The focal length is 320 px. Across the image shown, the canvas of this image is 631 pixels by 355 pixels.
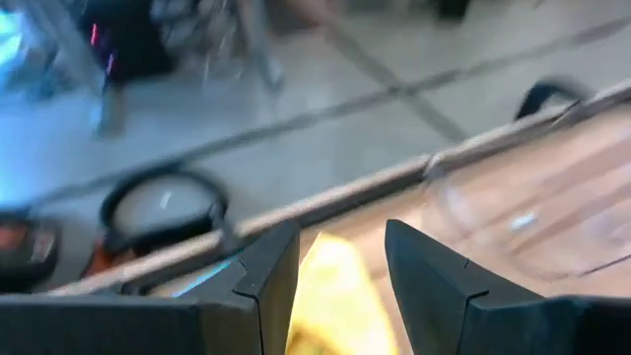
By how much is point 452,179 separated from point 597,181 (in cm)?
19.4

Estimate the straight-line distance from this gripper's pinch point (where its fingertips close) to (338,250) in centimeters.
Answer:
19.5

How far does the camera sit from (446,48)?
8.663ft

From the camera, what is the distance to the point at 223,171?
1766 mm

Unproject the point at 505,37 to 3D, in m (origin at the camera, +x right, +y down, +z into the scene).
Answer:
(1.613, -1.233, 2.723)

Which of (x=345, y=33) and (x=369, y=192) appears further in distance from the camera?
(x=345, y=33)

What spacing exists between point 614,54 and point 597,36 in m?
0.311

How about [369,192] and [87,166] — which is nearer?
[369,192]

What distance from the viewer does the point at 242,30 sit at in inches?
104.57

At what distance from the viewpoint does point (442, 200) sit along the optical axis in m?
0.420

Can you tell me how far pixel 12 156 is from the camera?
6.465 ft

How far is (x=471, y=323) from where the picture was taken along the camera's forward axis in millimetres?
58

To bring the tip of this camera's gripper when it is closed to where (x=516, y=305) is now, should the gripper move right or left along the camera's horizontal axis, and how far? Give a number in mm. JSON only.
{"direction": "right", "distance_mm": 20}

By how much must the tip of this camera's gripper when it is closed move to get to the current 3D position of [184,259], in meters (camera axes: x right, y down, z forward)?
(-0.158, 0.068, 0.244)

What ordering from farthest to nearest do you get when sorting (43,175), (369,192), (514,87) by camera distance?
(514,87), (43,175), (369,192)

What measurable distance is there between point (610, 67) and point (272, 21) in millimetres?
2740

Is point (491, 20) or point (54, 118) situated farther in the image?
point (491, 20)

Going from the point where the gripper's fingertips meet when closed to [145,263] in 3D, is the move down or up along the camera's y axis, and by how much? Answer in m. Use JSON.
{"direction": "down", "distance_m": 0.074}

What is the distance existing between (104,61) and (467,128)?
8.744ft

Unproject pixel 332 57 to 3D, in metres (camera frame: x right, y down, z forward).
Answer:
(0.121, -1.016, 2.624)

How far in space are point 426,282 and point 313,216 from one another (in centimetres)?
33.6

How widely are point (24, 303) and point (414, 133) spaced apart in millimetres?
1983

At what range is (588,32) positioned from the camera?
8.888 ft

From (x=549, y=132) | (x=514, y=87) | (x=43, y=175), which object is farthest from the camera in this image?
(x=514, y=87)

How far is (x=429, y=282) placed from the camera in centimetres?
7.3

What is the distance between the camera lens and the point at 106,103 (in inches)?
92.24

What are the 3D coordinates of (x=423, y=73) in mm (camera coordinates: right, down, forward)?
(789, -806, 2383)
